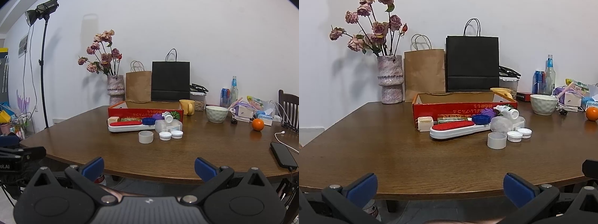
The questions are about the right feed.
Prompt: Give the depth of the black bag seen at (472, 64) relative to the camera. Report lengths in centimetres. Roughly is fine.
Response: 91

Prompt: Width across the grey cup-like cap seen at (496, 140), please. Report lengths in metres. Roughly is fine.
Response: 0.04

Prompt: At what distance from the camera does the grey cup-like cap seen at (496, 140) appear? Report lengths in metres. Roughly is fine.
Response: 0.44

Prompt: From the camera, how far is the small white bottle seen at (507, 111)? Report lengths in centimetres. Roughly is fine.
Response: 51

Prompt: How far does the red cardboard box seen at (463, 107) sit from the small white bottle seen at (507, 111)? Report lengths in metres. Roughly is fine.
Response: 0.14

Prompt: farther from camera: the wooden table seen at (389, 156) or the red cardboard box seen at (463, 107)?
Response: red cardboard box

